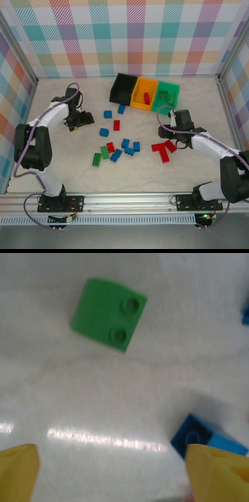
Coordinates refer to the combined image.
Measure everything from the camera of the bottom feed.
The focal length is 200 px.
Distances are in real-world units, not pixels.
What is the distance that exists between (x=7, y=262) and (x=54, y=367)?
65 millimetres

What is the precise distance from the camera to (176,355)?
5.99 inches

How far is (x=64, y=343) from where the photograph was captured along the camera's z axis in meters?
0.13

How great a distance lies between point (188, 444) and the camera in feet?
0.53

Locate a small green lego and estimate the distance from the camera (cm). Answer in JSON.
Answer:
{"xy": [109, 314], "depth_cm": 10.4}

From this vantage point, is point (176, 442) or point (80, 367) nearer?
point (80, 367)

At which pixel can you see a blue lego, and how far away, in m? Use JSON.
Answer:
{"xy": [207, 441], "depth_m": 0.148}

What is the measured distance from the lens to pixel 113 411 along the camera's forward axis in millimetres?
152

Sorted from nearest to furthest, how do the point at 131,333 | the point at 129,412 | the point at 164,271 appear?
1. the point at 131,333
2. the point at 164,271
3. the point at 129,412

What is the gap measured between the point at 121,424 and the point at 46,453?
0.06 metres

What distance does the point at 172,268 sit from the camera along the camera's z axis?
133 millimetres

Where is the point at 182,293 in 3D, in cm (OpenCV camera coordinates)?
(3.9, -5.6, 13.9)

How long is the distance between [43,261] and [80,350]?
0.06 metres

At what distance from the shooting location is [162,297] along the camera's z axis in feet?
0.45

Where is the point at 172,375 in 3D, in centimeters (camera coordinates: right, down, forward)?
(3.5, -0.1, 15.6)

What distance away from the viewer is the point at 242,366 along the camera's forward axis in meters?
0.17

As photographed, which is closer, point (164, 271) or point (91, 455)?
point (164, 271)

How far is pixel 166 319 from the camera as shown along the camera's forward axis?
14.2cm

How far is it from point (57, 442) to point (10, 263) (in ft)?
0.39
